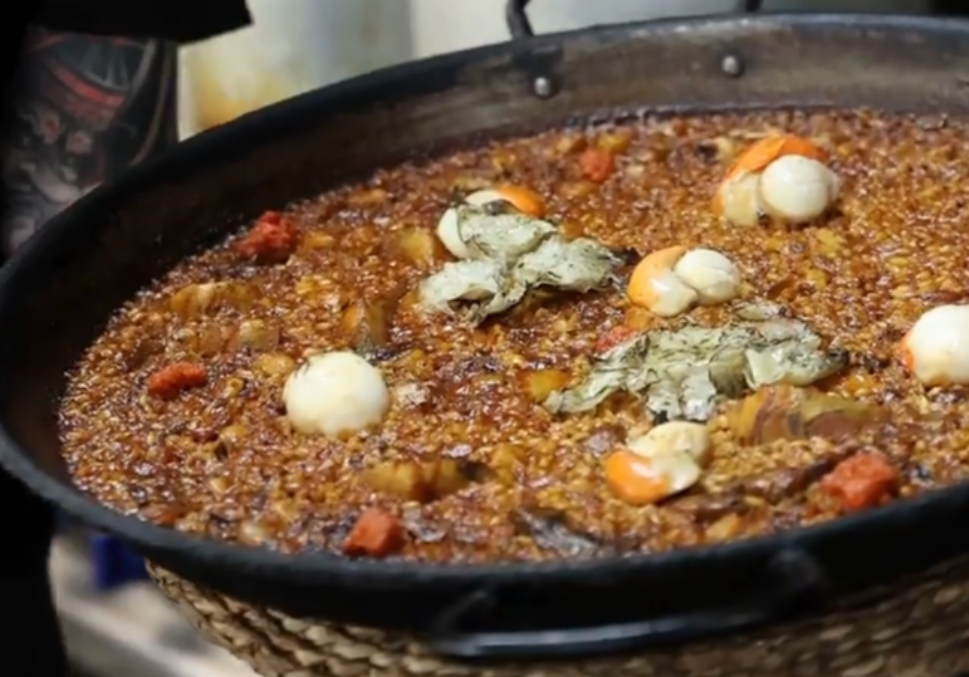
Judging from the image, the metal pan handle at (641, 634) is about 12 cm long.
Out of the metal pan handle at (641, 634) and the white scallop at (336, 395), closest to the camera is the metal pan handle.
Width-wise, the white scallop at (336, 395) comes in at 4 cm.
